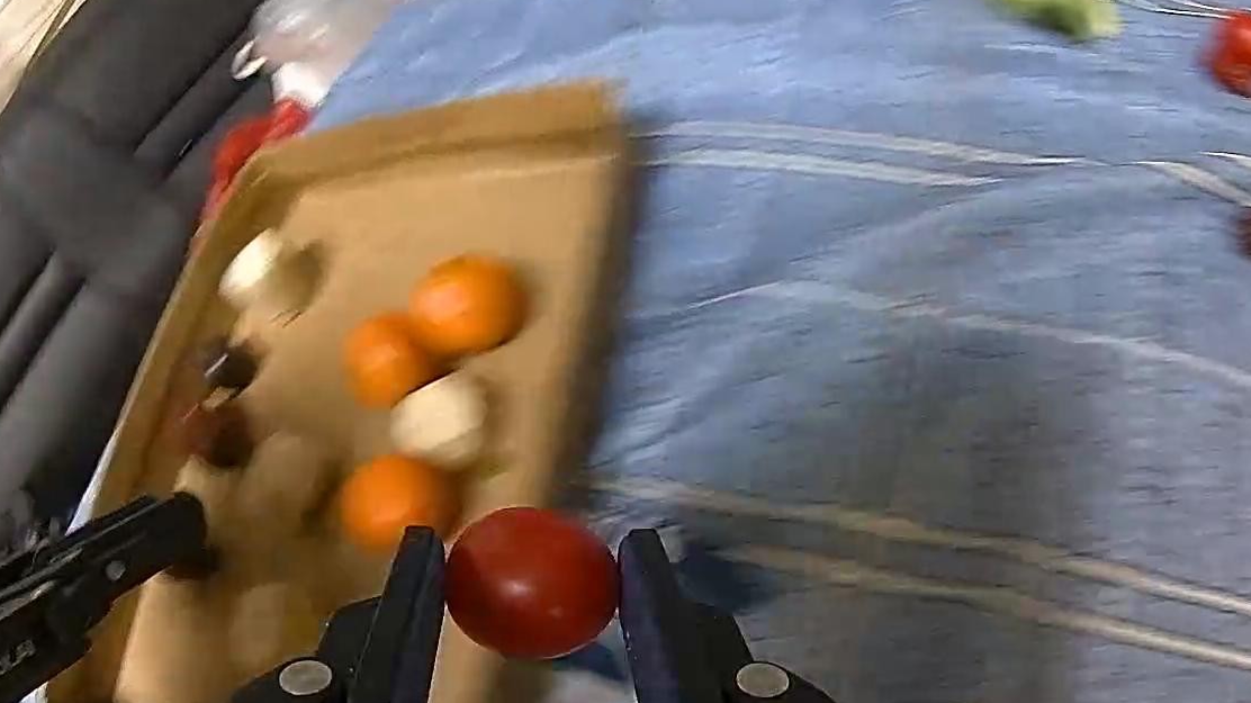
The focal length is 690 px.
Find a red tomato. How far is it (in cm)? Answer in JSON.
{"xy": [531, 583], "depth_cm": 10.9}
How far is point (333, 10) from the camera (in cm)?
67.8
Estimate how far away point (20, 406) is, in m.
0.897
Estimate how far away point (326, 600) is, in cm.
23.0
